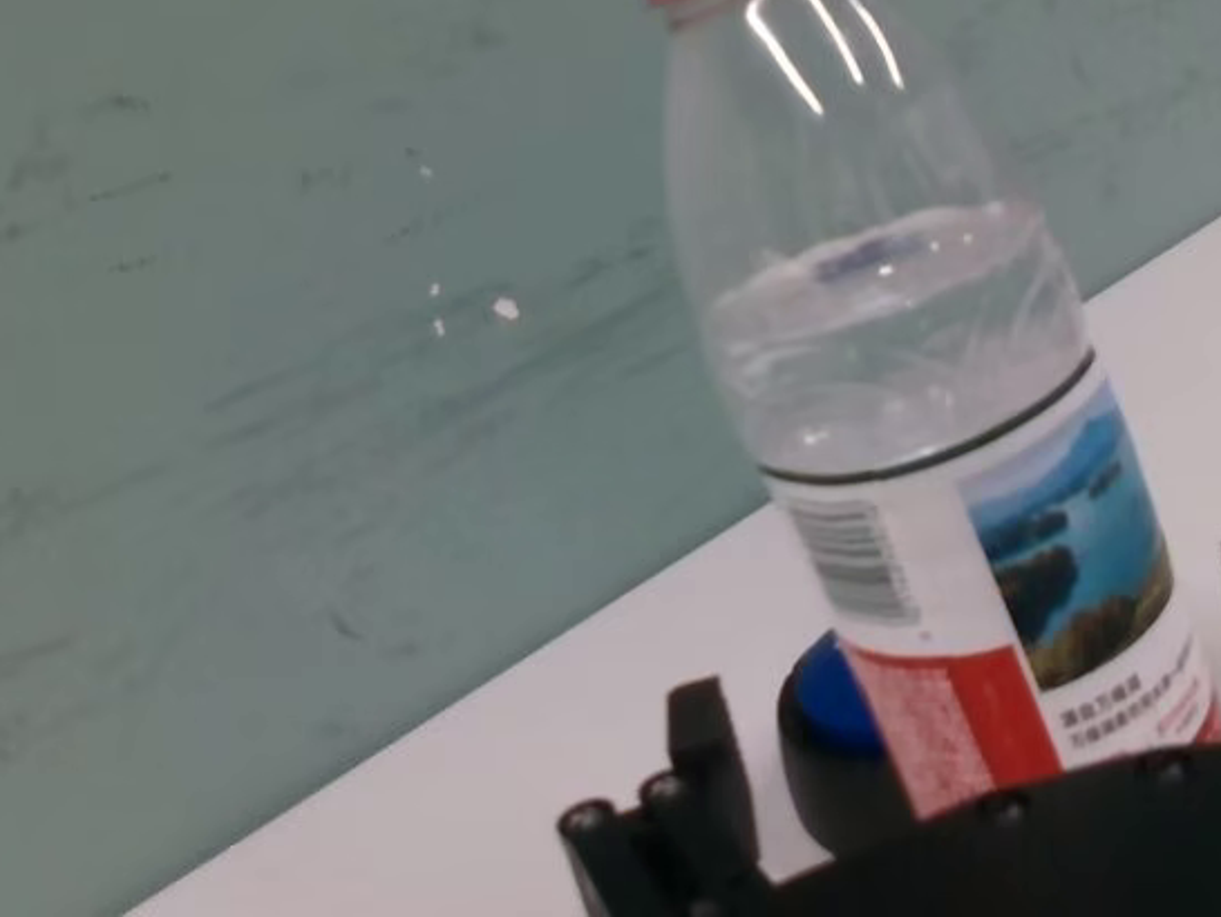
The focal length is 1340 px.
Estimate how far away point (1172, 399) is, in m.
0.504
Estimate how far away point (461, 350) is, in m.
0.497
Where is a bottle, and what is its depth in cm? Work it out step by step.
Location: (911, 379)
Edge pixels: (713, 375), (1058, 251)
Size in the image = √((1058 - 713)² + (375 - 251)²) = 367 px
Physical size ≈ 6.2 cm
Depth = focal length × physical size / size in the image = 1340 × 6.2 / 367 = 22.6 cm
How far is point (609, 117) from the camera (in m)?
0.516
